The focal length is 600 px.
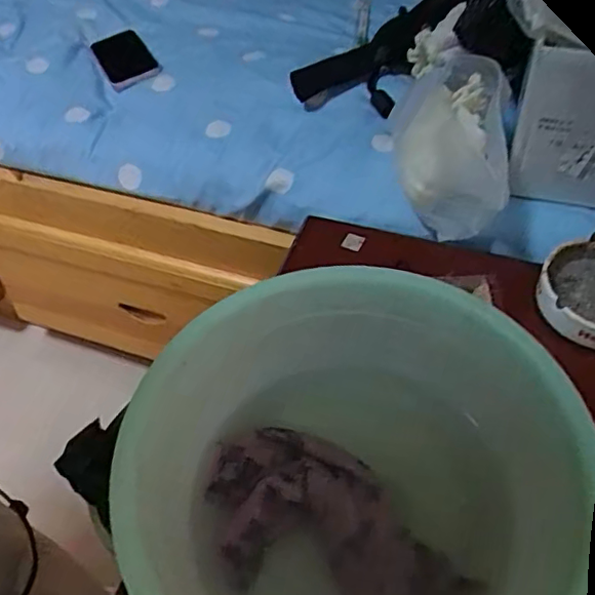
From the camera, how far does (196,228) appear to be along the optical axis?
2.403 feet

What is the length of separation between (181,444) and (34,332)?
0.781 metres

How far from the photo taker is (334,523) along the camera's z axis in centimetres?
37.9

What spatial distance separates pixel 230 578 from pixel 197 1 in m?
0.867

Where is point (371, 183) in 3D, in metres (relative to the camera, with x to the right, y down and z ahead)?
(0.075, -0.116, 0.607)

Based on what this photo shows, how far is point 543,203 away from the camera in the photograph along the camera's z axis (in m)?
0.596

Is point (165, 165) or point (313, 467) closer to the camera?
point (313, 467)

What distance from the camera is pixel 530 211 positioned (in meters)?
0.605

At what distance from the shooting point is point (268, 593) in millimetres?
359

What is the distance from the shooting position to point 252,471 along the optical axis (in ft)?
1.301

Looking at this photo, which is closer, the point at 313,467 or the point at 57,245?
the point at 313,467

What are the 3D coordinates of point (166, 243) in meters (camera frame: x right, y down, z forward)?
(-0.167, -0.069, 0.768)

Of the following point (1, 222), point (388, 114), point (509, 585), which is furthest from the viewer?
point (1, 222)

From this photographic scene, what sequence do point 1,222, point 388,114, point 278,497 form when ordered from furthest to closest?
1. point 1,222
2. point 388,114
3. point 278,497

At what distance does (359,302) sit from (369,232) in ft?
0.587

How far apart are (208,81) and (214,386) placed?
1.665ft

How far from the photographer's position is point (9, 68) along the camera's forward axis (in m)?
0.823

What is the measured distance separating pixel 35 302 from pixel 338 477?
28.70 inches

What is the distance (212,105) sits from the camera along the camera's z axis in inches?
29.51

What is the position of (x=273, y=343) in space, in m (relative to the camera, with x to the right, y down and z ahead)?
(-0.016, 0.031, 0.408)

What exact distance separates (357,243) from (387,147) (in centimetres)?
15.0

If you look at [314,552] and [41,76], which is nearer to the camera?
[314,552]

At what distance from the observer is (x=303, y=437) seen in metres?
0.407
